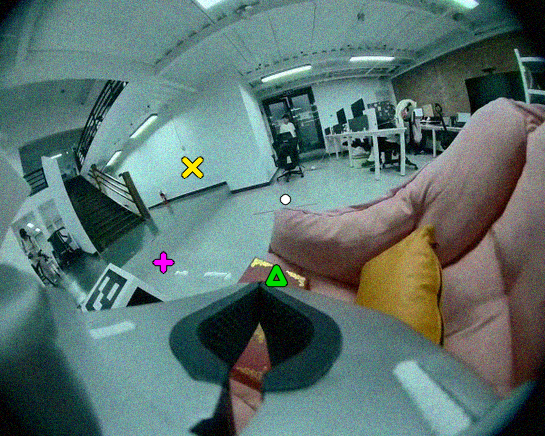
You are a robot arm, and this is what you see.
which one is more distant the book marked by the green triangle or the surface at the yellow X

The surface at the yellow X

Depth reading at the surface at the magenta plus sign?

Approximately 4.7 ft

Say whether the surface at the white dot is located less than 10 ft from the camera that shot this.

Yes

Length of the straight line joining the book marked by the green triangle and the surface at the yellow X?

Approximately 12.6 ft

